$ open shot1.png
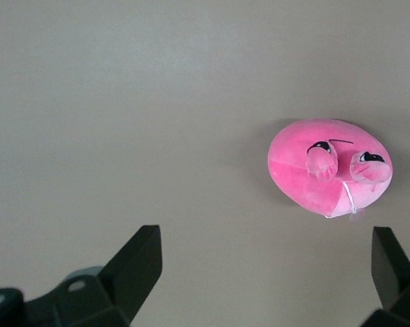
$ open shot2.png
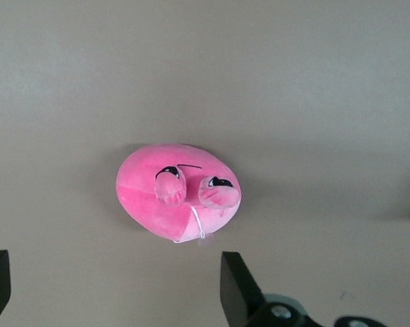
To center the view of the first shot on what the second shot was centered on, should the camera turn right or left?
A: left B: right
B
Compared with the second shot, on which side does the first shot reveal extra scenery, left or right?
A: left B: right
A
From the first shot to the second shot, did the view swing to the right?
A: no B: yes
B
